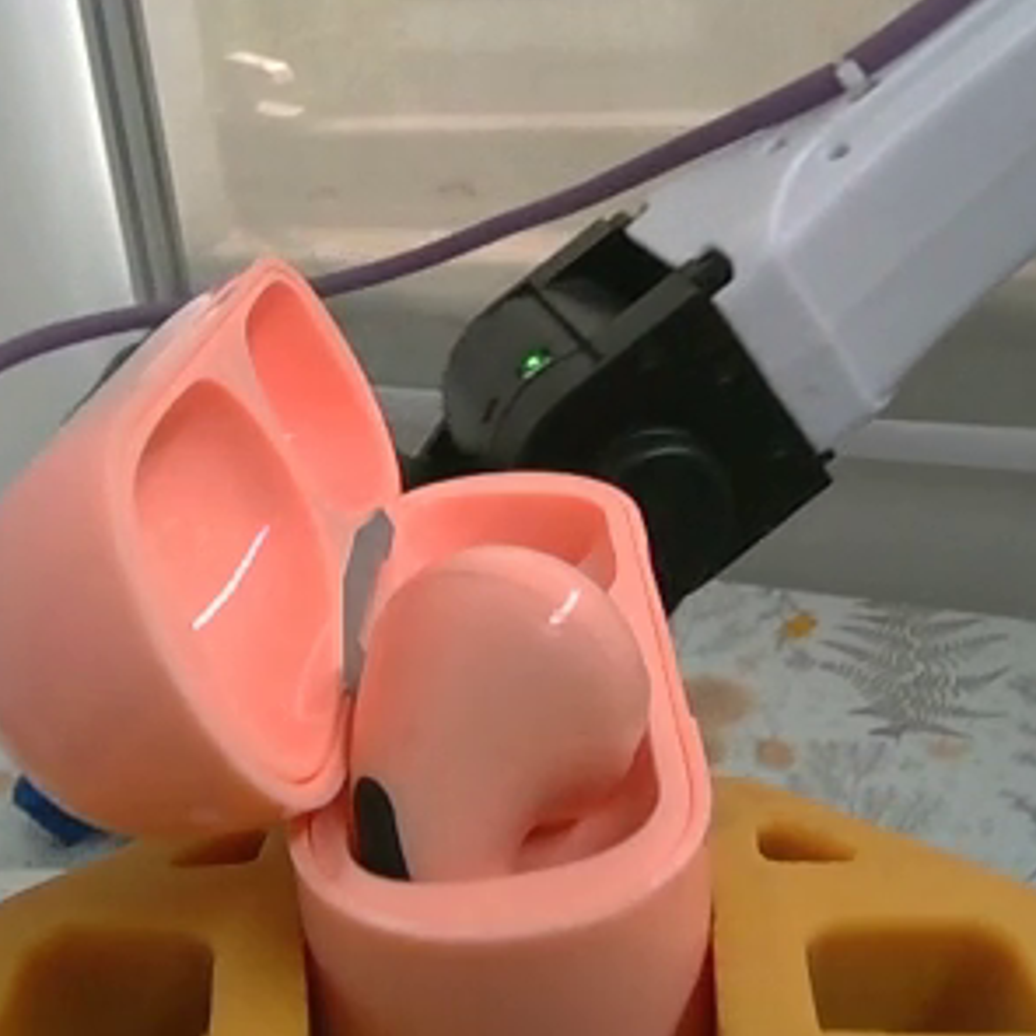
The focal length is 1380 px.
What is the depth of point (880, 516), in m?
0.905
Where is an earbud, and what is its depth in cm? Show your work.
Location: (502, 684)
Opposite edges: (355, 714), (645, 714)
Size in pixels = 645 - 355 = 290 px
Actual size: about 1.5 cm
Depth = focal length * actual size / size in pixels = 1380 * 1.5 / 290 = 7.1 cm
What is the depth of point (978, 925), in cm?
7.0
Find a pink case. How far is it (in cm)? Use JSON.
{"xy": [152, 607], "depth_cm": 5.9}
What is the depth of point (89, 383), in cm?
99.2
